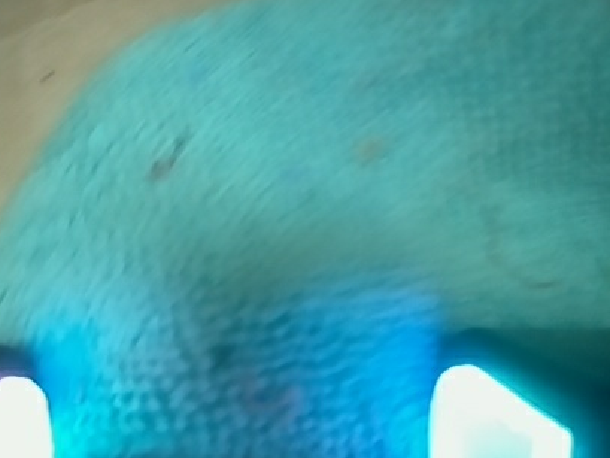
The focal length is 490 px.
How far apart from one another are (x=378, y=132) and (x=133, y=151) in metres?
0.039

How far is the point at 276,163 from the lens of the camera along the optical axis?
0.254 ft

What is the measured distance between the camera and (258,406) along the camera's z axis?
7.4cm

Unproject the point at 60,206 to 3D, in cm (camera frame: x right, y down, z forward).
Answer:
(-3.8, -0.3, 7.2)

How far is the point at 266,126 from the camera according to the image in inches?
3.06

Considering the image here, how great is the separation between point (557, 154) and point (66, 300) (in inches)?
3.18

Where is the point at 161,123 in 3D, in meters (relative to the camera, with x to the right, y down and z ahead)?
(-0.022, -0.017, 0.075)

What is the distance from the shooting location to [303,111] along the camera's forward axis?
79mm

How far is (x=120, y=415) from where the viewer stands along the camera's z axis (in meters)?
0.071

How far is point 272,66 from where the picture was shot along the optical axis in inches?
3.10

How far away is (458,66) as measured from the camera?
0.083 m

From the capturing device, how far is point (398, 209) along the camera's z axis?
79 millimetres

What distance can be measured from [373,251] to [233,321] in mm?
24

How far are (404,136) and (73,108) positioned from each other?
0.053 metres

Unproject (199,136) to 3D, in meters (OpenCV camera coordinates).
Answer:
(-0.016, -0.015, 0.076)

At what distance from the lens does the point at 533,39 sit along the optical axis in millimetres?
84

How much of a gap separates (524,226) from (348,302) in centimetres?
3.0
